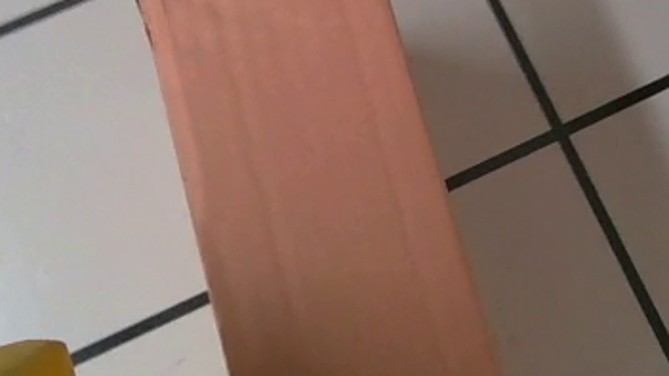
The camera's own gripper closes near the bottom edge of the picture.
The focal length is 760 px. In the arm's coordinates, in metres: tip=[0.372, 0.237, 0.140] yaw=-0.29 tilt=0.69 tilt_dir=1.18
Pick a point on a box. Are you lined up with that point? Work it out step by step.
Box: at (305, 241)
Spot straight below the gripper: (373, 351)
Gap right in the picture: about -0.010 m
Gap up in the picture: about 0.017 m
Picture right, in the arm's axes = (cos(yaw), sin(yaw)) = (cos(-0.29), sin(-0.29)) = (0.958, -0.286)
Picture up, in the arm's axes = (-sin(yaw), cos(yaw)) = (0.286, 0.958)
Move = gap right * picture right + gap up * picture up = -0.010 * (0.958, -0.286) + 0.017 * (0.286, 0.958) = (-0.005, 0.019) m
Target = tip + move = (0.372, 0.237) + (-0.005, 0.019) = (0.367, 0.256) m
Length of the move = sqrt((-0.005)^2 + 0.019^2) = 0.01965 m
Lined up (within 0.02 m)? 0.01965 < 0.02, so yes
